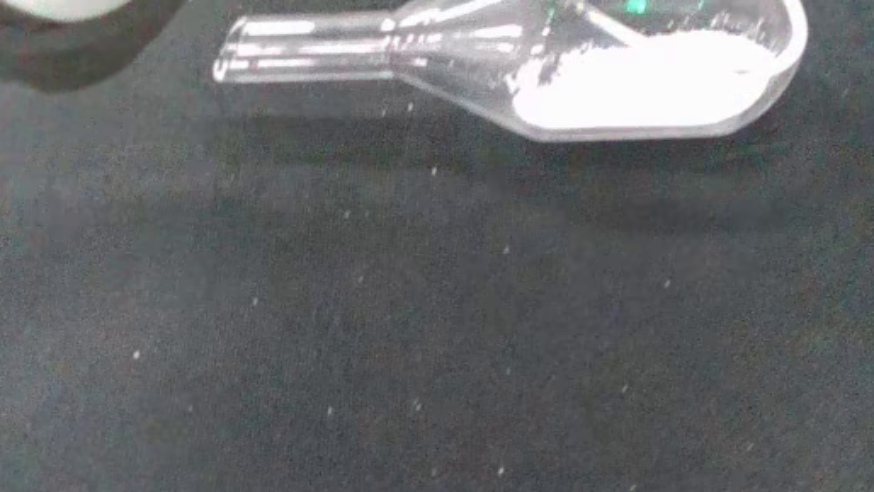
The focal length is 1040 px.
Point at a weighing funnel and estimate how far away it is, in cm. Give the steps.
Pixel: (595, 43)
Edges: (227, 34), (808, 34)
Span in pixels = 808 - 227 = 581 px
Actual span ≈ 10.4 cm
Distance = focal length * actual span / span in pixels = 1040 * 10.4 / 581 = 18.6 cm
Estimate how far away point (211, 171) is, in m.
0.20
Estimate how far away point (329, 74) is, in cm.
19.4
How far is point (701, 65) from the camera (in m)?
0.18
